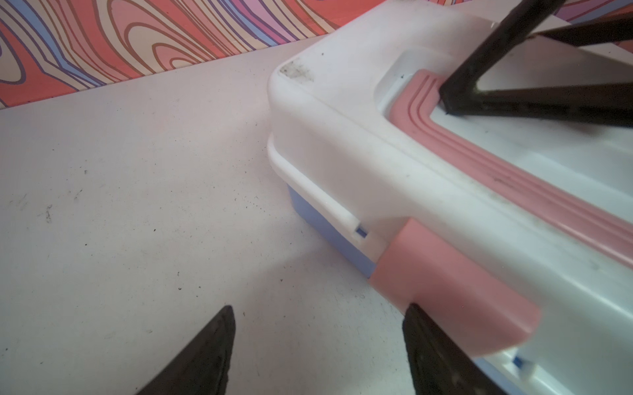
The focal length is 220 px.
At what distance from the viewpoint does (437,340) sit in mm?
73

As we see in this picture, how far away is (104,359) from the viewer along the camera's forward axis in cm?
16.1

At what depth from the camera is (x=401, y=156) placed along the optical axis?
0.09 meters

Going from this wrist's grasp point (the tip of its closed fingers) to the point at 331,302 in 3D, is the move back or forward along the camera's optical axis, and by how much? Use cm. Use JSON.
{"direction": "forward", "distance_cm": 8.3}

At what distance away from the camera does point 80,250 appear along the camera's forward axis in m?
0.20

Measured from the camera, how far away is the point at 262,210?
0.22m

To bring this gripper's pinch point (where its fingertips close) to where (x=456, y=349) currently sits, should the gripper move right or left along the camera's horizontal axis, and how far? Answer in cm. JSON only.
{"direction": "right", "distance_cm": 4.4}

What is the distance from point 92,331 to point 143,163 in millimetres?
159

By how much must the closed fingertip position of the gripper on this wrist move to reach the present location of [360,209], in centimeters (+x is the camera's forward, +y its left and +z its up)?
(1.8, -2.2, 4.3)

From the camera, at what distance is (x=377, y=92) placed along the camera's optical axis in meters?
0.11

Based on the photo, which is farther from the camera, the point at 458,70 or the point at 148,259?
the point at 148,259

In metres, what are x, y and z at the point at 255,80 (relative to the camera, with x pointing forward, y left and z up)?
(0.330, 0.094, 0.158)

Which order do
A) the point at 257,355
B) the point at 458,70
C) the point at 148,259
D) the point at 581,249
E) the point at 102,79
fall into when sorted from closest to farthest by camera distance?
1. the point at 581,249
2. the point at 458,70
3. the point at 257,355
4. the point at 148,259
5. the point at 102,79

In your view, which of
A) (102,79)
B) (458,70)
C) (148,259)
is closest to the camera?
(458,70)

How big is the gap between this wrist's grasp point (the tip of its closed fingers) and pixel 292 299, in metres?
0.09

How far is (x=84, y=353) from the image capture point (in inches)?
6.43

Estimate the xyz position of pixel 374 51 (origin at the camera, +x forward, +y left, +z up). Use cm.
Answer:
(12.4, -3.1, 7.4)

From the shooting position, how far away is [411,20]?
141mm

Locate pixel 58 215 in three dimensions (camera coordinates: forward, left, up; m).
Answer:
(0.222, 0.260, -0.021)

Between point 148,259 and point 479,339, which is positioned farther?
point 148,259

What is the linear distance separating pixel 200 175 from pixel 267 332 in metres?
0.17

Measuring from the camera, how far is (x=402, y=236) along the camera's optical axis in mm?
85

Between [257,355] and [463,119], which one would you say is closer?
[463,119]

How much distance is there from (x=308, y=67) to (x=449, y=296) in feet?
0.38

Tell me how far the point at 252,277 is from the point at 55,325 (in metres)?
0.15

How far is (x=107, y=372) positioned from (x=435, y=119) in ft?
0.85

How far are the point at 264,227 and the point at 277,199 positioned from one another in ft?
0.10
